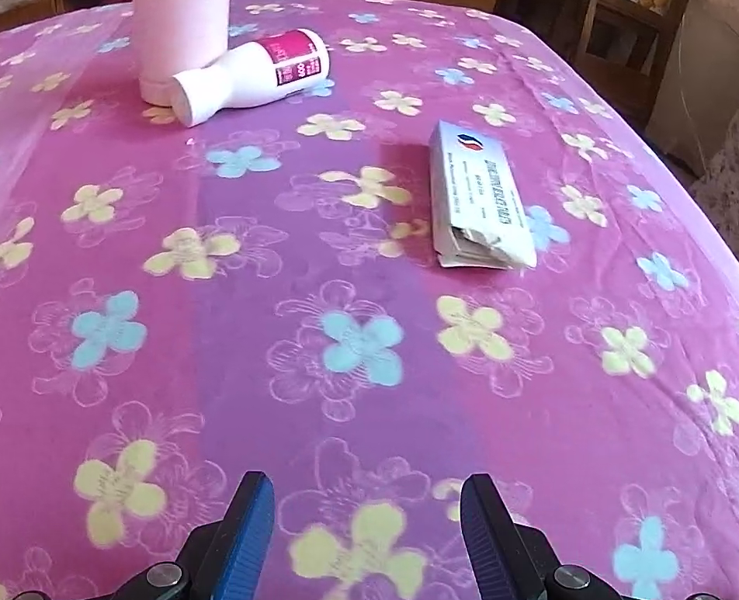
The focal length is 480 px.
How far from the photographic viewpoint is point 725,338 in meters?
0.250

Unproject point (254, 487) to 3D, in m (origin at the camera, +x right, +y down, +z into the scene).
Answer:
(-0.028, 0.044, 0.107)

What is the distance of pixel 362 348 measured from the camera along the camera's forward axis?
0.198 meters

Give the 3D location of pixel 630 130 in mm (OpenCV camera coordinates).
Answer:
(276, -192, 437)

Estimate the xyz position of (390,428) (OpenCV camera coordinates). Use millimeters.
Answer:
(8, 48, 176)

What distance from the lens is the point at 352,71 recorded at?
0.382 metres

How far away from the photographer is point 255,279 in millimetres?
213

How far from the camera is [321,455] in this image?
16.5cm

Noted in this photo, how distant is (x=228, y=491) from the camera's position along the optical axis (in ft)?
0.493

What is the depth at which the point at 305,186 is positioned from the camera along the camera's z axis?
263mm

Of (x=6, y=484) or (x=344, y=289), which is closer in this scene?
(x=6, y=484)

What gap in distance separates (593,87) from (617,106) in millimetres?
126

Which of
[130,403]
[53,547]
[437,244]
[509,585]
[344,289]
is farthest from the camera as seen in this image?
[437,244]

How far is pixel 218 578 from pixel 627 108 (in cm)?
161.2

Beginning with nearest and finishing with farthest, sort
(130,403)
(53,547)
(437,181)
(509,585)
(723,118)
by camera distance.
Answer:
1. (509,585)
2. (53,547)
3. (130,403)
4. (437,181)
5. (723,118)

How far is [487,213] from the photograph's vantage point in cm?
24.3

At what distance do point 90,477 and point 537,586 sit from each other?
152 millimetres

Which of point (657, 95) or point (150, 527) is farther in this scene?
point (657, 95)

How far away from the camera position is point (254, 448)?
0.162m

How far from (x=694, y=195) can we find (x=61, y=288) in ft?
3.757

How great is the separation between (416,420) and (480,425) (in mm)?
27

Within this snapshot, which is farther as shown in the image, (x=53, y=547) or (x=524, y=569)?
(x=53, y=547)

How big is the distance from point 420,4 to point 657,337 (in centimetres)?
58.7
